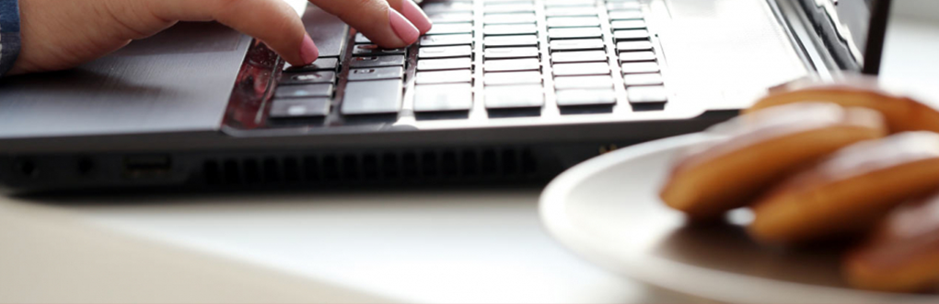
Q1. Which of these is bigger in the real scene: the keyboard key seen at (x=299, y=108) or the ventilation grille?
A1. It'd be the ventilation grille.

